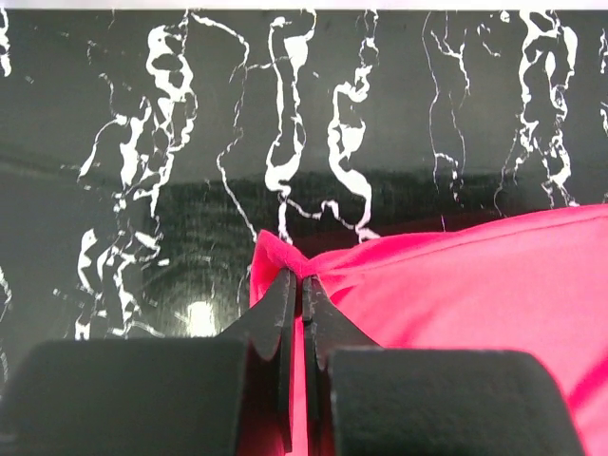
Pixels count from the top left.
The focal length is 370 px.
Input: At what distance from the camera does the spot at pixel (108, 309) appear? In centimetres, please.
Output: About 22 centimetres.
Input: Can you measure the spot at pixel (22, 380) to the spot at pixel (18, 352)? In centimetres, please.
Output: About 23 centimetres.
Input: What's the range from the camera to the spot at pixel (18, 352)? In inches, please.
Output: About 8 inches.
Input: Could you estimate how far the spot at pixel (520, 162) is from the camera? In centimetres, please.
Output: About 24 centimetres.
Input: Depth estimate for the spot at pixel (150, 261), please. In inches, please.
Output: About 9 inches.
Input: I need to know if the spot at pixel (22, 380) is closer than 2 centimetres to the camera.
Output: No.
